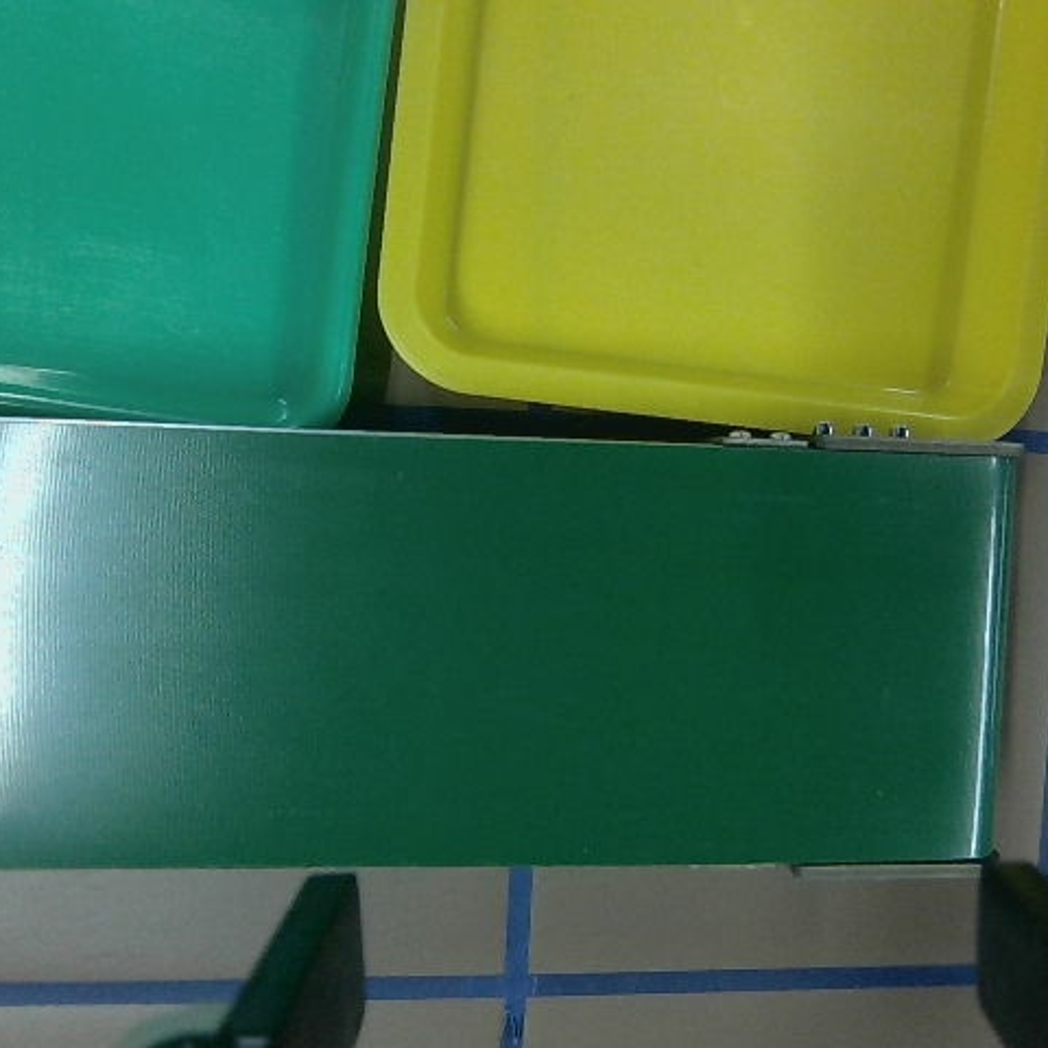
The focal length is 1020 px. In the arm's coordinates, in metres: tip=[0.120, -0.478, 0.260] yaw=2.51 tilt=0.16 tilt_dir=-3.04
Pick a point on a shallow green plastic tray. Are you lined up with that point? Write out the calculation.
Shallow green plastic tray: at (129, 184)
Going straight down, the gripper lands at: (560, 688)
Error right in the picture ≈ -0.158 m
Error up in the picture ≈ 0.190 m
Picture right, in the arm's axes = (cos(yaw), sin(yaw)) = (cos(2.51), sin(2.51)) = (-0.807, 0.590)
Picture up, in the arm's axes = (-sin(yaw), cos(yaw)) = (-0.590, -0.807)
Move = error right × picture right + error up × picture up = -0.158 × (-0.807, 0.590) + 0.190 × (-0.590, -0.807) = (0.015, -0.247) m
Goal = tip + move = (0.120, -0.478) + (0.015, -0.247) = (0.135, -0.725) m
Length of the move = √(0.015² + (-0.247)²) = 0.247 m
Lined up (within 0.02 m)? 0.247 ≥ 0.02, so no
